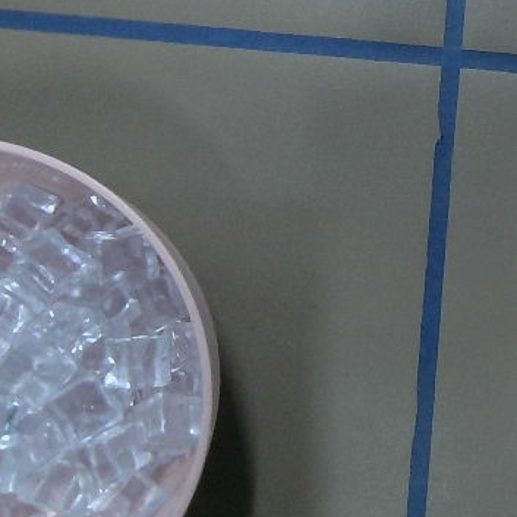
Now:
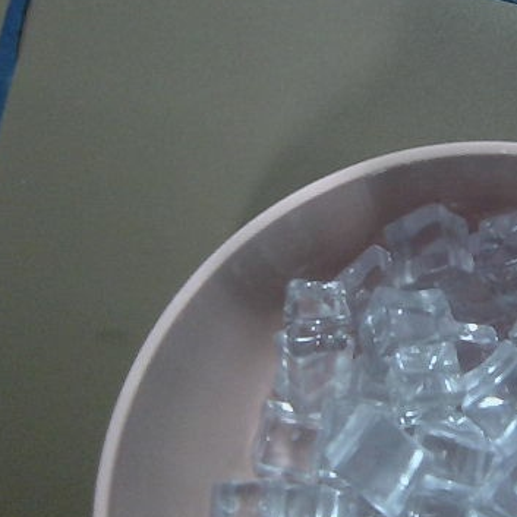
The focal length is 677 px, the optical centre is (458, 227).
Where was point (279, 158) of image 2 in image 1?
out of view
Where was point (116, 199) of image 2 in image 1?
out of view
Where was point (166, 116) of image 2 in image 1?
out of view
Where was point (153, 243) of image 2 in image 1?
out of view
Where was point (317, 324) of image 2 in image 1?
out of view
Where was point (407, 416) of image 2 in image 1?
out of view
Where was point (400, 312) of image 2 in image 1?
out of view
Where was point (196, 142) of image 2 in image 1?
out of view
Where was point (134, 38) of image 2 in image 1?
out of view
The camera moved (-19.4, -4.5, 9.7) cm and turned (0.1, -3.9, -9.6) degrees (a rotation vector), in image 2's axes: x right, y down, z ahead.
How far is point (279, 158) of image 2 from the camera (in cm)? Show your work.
In image 1: out of view, so can't triangulate
Estimated depth ≈ 27.0 cm
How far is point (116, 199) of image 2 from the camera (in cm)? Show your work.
In image 1: out of view, so can't triangulate
Estimated depth ≈ 27.0 cm
